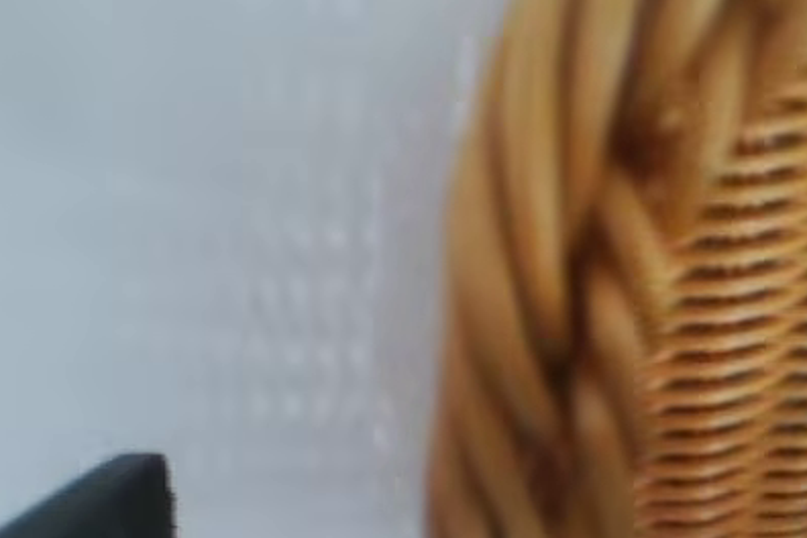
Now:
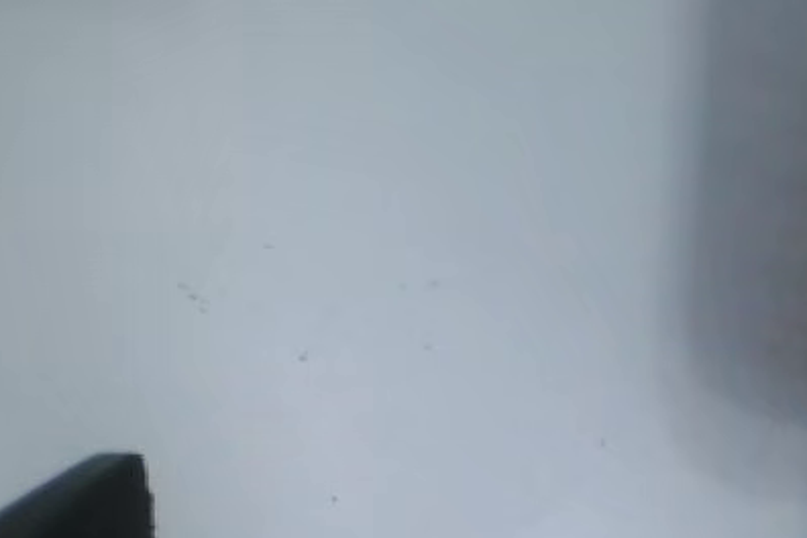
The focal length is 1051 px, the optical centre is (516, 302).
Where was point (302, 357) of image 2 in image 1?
out of view
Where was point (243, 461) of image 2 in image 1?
out of view
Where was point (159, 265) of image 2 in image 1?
out of view
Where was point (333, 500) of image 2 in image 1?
out of view
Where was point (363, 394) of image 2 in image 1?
out of view
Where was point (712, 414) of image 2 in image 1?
out of view
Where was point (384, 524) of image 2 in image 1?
out of view
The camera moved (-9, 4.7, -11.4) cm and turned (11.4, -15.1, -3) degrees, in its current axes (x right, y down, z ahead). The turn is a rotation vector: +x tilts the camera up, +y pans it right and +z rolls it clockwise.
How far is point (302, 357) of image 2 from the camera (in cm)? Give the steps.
In image 1: out of view, so can't triangulate
Depth by eye: about 28.1 cm
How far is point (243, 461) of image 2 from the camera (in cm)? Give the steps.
In image 1: out of view, so can't triangulate
Depth by eye: about 29.0 cm
